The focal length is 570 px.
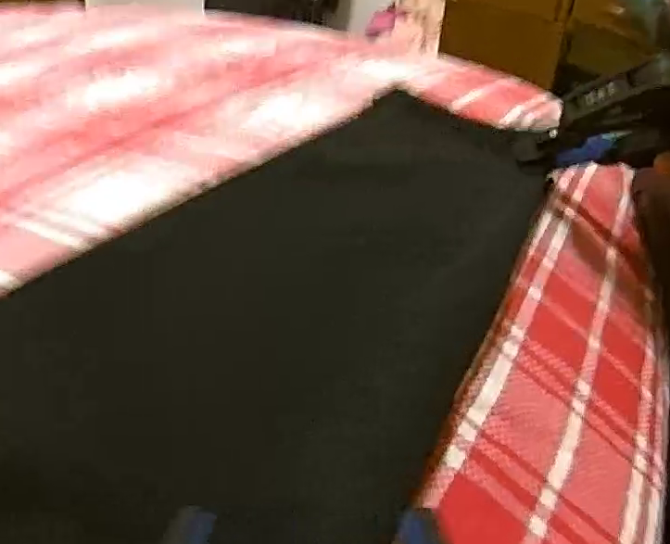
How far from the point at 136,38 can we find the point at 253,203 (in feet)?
1.522

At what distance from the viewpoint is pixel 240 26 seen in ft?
2.242

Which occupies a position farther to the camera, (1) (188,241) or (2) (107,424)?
(1) (188,241)

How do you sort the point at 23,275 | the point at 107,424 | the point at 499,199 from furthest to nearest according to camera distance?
1. the point at 499,199
2. the point at 23,275
3. the point at 107,424

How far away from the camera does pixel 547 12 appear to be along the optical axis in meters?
1.309

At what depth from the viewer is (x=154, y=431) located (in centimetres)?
16.6

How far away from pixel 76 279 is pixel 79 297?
0.039 feet

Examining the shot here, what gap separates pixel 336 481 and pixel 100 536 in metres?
0.072

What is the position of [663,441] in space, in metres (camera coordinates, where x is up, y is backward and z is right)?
(-0.079, -0.246, 0.170)

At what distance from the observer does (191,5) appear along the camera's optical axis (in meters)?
2.374

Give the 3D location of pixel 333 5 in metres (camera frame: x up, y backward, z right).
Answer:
(1.013, -1.975, 0.004)

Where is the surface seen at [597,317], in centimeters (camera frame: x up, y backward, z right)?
(-2.0, -29.1, 14.6)

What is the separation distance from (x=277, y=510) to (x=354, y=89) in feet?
1.299

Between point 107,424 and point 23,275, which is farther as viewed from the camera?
point 23,275

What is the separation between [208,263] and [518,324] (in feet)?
0.479

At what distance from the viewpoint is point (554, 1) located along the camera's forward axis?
1.285 metres

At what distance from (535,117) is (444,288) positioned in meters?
0.330

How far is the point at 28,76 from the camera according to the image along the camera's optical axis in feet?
1.619

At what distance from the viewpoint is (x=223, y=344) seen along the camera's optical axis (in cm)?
20.1

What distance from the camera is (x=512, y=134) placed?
1.325 feet

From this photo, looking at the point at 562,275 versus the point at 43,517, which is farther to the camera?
the point at 562,275

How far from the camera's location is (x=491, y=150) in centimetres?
39.9

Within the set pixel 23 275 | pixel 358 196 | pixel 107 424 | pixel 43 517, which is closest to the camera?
pixel 43 517
